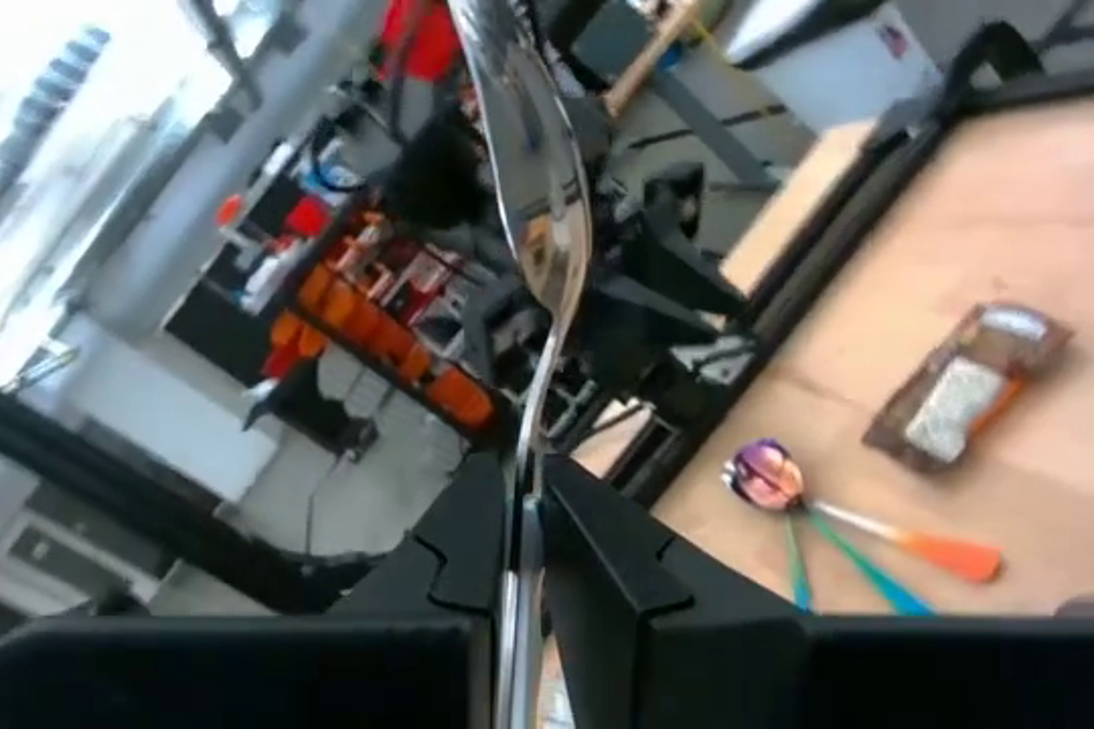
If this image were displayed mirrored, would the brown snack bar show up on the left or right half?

Left.

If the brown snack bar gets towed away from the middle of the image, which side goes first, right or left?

Right.

